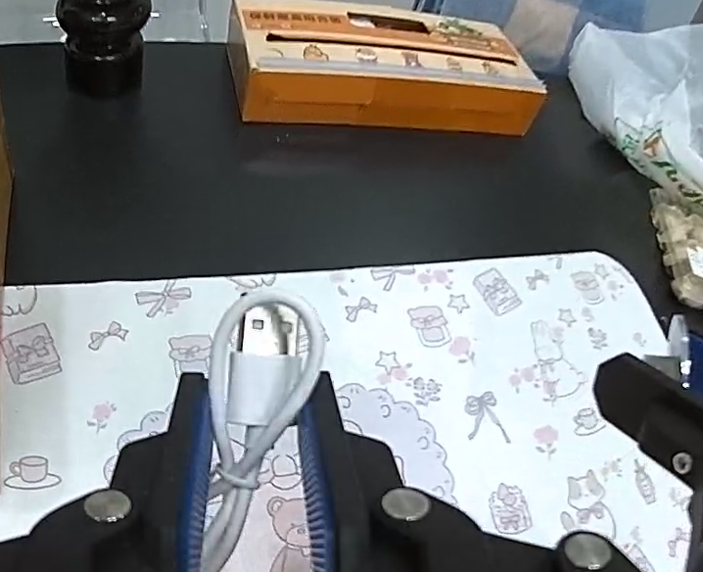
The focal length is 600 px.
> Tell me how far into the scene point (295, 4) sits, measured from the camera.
57.3cm
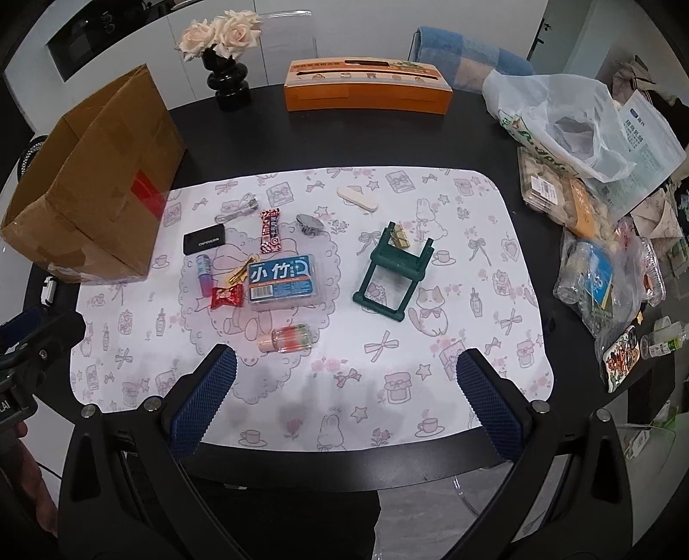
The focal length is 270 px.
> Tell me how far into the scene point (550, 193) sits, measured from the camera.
35.0cm
